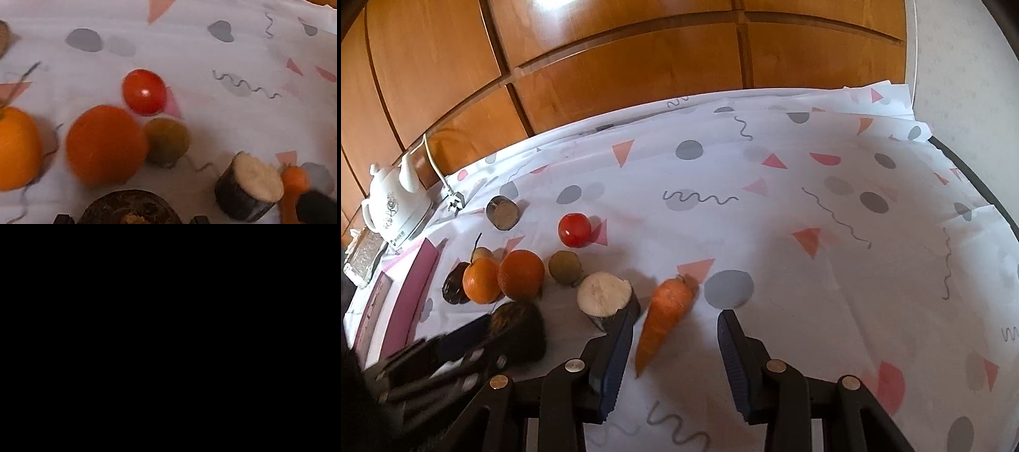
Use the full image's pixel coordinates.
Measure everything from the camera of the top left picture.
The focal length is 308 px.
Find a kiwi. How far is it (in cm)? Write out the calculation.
Position in the image: (166, 140)
Opposite edges: (166, 117), (166, 168)
Size in pixels = 168 - 117 = 51 px
Real size ≈ 2.7 cm
Distance from the camera = focal length · real size / size in pixels = 308 · 2.7 / 51 = 16.3 cm
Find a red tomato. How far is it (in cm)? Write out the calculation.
Position in the image: (143, 92)
Opposite edges: (121, 92), (168, 92)
Size in pixels = 168 - 121 = 47 px
Real size ≈ 2.8 cm
Distance from the camera = focal length · real size / size in pixels = 308 · 2.8 / 47 = 18.3 cm
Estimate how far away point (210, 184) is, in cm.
16.6
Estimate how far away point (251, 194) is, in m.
0.137
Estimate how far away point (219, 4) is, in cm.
27.9
